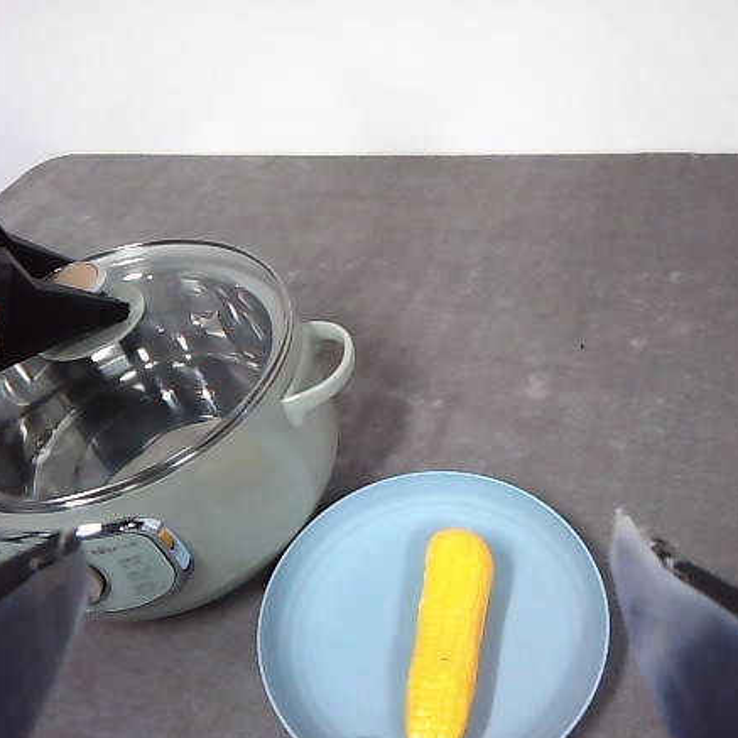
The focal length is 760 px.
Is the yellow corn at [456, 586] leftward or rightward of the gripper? right
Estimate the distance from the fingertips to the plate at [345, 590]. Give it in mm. 355
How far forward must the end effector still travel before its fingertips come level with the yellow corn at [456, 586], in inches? 9.5
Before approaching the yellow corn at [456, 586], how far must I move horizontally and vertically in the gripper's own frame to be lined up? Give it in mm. 56 to the right; 176 down
